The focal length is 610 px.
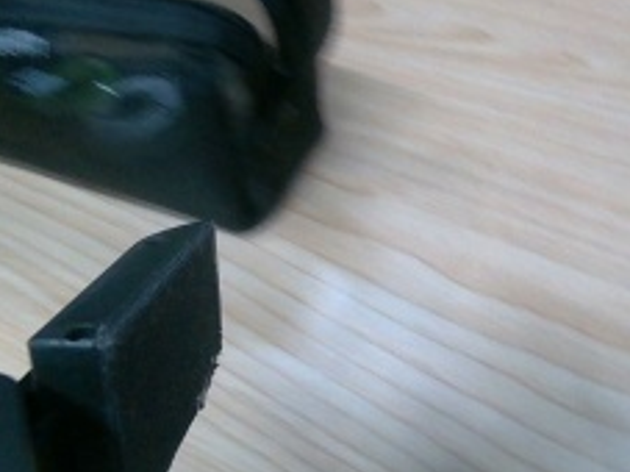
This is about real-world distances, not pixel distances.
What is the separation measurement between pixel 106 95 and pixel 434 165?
10.0cm

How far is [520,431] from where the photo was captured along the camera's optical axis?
0.454ft

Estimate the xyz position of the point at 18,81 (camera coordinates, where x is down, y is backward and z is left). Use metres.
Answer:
(-0.038, -0.156, 0.072)

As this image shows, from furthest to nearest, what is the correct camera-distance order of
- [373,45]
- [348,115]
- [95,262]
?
1. [373,45]
2. [348,115]
3. [95,262]

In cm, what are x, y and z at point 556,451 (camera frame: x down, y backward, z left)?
(5.0, -13.5, -5.6)

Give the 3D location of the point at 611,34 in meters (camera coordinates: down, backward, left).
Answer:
(-0.080, -0.227, -0.118)

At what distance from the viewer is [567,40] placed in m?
0.23

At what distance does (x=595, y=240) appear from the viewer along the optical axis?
0.552ft

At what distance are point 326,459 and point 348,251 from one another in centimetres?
6.0

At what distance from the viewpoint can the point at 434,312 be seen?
16.1 cm

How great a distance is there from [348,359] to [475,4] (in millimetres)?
171

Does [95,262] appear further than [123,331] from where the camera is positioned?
Yes

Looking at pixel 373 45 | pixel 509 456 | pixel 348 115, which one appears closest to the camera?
pixel 509 456

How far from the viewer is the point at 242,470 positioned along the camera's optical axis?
0.469 ft

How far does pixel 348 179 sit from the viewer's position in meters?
0.20

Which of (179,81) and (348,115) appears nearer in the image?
(179,81)

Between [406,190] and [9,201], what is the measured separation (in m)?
0.13

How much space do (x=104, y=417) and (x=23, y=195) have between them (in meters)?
0.16

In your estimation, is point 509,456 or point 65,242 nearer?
point 509,456

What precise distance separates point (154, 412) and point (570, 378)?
0.11 meters

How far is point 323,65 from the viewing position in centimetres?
23.5

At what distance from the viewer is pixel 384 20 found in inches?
9.81

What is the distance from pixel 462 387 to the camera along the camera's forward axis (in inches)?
5.79
